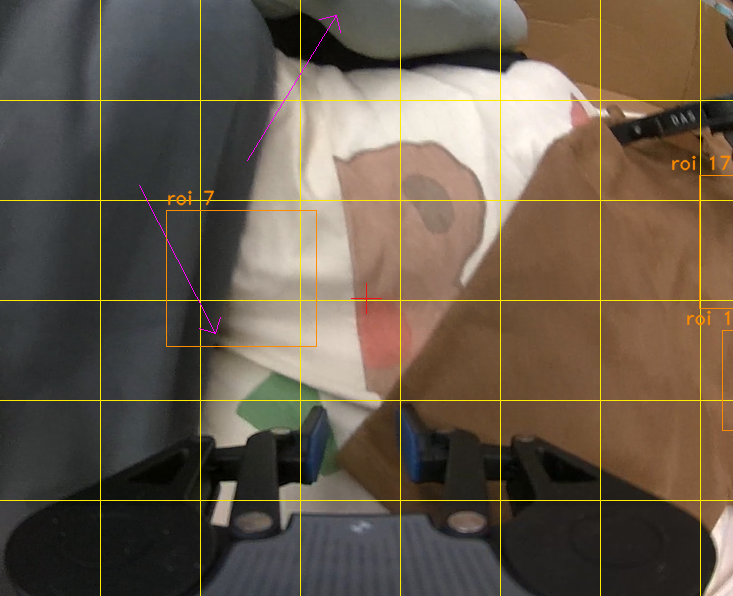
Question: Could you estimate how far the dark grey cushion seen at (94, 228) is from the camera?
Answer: 3.6 inches

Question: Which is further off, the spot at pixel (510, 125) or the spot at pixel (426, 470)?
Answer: The spot at pixel (510, 125)

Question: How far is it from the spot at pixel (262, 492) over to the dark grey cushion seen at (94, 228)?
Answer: 3.8 inches

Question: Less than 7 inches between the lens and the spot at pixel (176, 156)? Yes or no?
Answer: Yes

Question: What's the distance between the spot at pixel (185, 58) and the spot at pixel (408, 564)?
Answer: 6.9 inches

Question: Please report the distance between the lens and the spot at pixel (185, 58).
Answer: 4.4 inches

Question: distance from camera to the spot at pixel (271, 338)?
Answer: 7.0 inches

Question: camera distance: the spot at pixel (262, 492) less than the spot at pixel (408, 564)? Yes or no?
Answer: No

